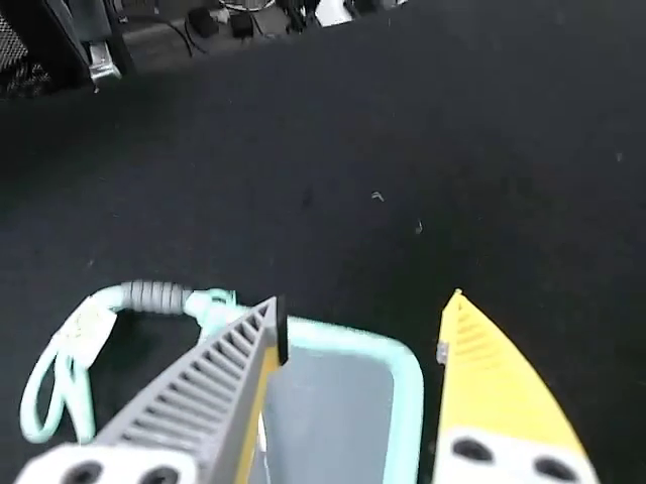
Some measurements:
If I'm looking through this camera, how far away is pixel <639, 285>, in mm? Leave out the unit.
279

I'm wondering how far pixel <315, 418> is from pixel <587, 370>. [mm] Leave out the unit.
155

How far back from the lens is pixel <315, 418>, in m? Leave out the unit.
0.245

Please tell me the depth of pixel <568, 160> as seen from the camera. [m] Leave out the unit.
0.314

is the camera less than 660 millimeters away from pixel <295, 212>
yep

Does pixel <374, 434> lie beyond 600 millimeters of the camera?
nope

